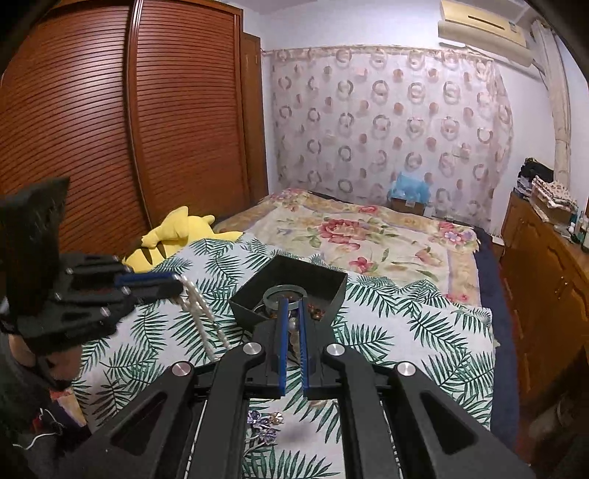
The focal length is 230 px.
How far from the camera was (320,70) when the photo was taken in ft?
5.295

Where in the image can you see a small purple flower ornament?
[263,427]

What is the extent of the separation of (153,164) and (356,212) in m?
1.162

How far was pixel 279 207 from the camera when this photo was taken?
137.6 cm

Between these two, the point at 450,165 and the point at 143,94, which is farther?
the point at 450,165

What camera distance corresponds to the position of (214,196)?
4.038 ft

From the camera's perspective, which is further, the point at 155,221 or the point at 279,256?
the point at 155,221

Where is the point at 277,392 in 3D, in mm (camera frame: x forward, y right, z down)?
(67, -6, 49)

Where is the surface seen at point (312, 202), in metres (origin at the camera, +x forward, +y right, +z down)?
(1.475, 0.126, -0.303)

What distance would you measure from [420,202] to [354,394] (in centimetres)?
199.2

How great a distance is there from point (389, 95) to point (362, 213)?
3.810 ft

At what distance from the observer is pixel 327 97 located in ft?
5.704

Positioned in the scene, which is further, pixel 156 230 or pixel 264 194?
pixel 264 194

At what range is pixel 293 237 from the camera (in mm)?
1133

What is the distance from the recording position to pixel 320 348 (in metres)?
0.083

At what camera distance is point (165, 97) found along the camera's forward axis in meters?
0.754

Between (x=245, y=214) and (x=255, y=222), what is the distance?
0.404 feet

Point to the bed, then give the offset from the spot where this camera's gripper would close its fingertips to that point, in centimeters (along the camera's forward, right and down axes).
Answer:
[387, 235], offset (98.5, 48.8, -10.3)

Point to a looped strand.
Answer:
(201, 313)

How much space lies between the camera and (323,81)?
1667 mm
